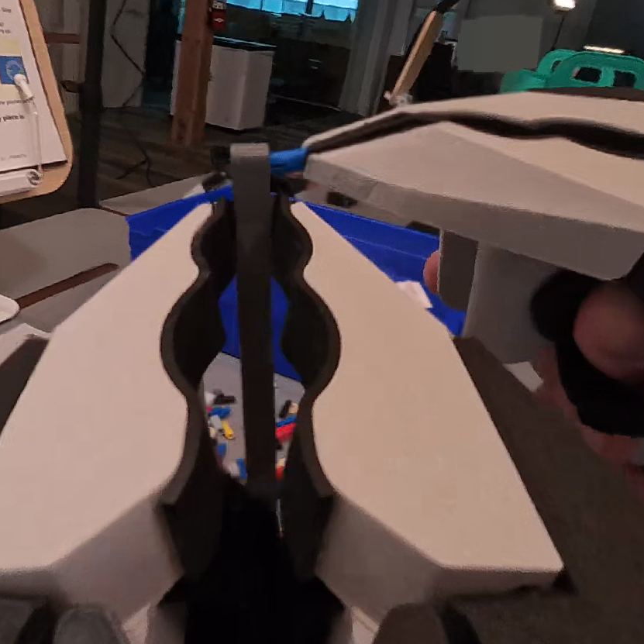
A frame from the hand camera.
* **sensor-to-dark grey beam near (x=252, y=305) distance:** 14.3 cm
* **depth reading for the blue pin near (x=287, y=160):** 12.9 cm
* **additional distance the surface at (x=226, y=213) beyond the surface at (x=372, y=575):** 5.4 cm
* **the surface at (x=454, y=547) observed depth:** 7.0 cm
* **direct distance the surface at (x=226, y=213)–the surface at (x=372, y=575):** 7.8 cm
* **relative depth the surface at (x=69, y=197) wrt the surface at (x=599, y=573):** 305.8 cm
